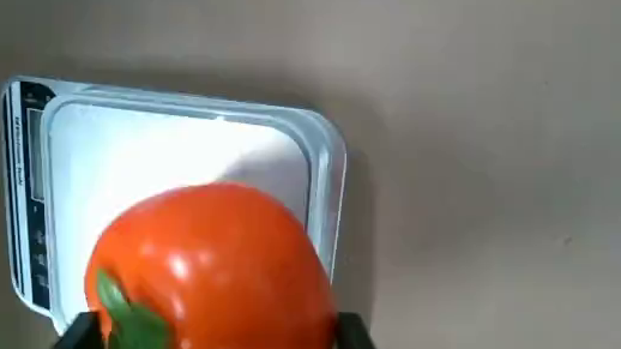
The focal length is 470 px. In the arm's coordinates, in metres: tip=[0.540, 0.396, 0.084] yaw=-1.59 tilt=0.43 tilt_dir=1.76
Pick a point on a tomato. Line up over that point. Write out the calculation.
Tomato: at (215, 257)
Going straight down, the gripper lands at: (221, 322)
Gap right in the image ≈ 0.009 m
Gap up in the image ≈ 0.034 m
Image right, in the arm's axes = (cos(yaw), sin(yaw)) = (cos(-1.59), sin(-1.59)) = (-0.019, -1.000)
Image up, in the arm's axes = (-sin(yaw), cos(yaw)) = (1.000, -0.019)
Move = gap right × image right + gap up × image up = 0.009 × (-0.019, -1.000) + 0.034 × (1.000, -0.019) = (0.034, -0.010) m
Goal = tip + move = (0.540, 0.396) + (0.034, -0.010) = (0.574, 0.386) m
Distance to move = √(0.034² + (-0.010)²) = 0.035 m
Lined up before the move (within 0.02 m)? 0.035 ≥ 0.02, so no
